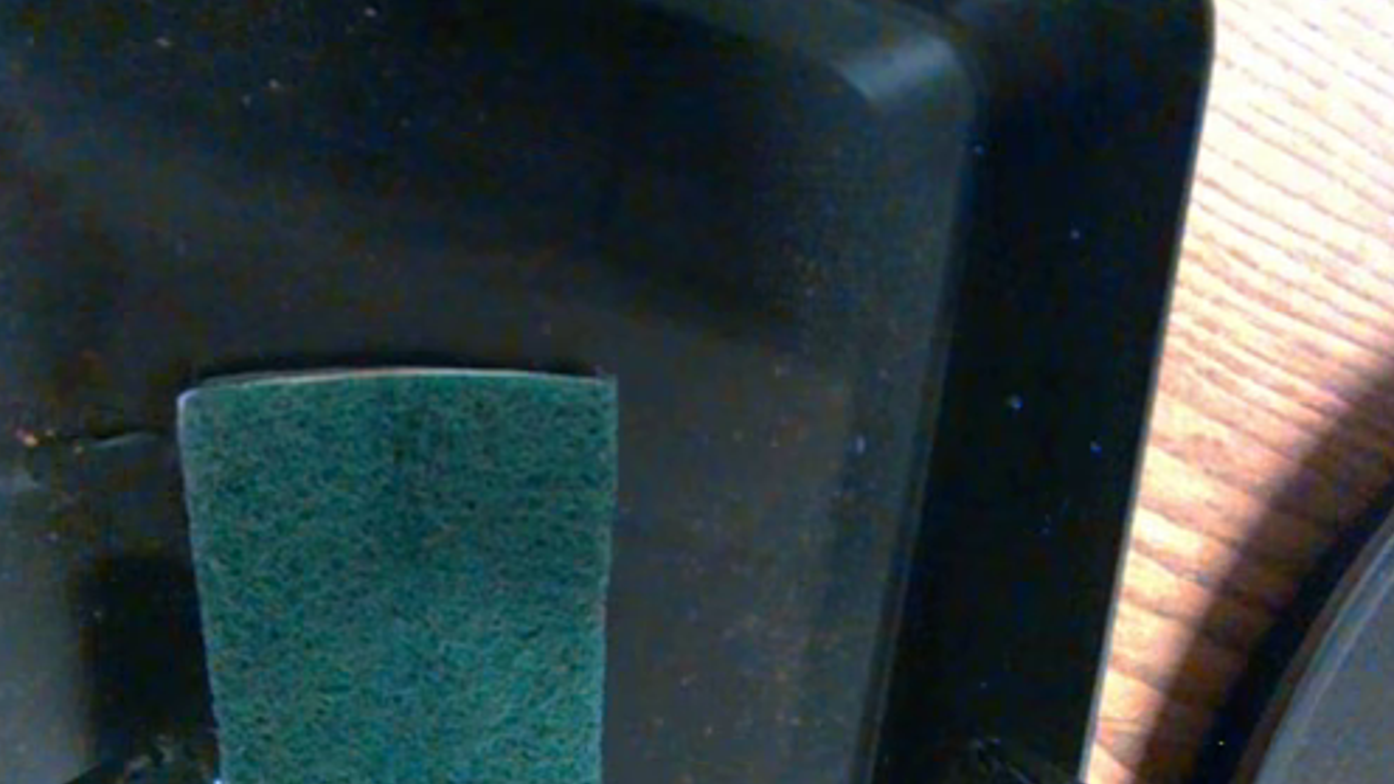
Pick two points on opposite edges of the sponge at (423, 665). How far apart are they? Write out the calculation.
Actual size: about 5.7 cm
Endpoints: (209, 665), (602, 665)
Size in pixels = 602 - 209 = 393 px
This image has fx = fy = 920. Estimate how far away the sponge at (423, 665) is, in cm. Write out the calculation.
Distance = focal length * actual size / size in pixels = 920 * 5.7 / 393 = 13.3 cm
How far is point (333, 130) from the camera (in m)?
0.14
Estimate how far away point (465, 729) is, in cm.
13.2
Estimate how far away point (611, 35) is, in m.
0.15
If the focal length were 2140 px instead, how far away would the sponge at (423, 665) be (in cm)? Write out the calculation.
Distance = focal length * actual size / size in pixels = 2140 * 5.7 / 393 = 31.0 cm
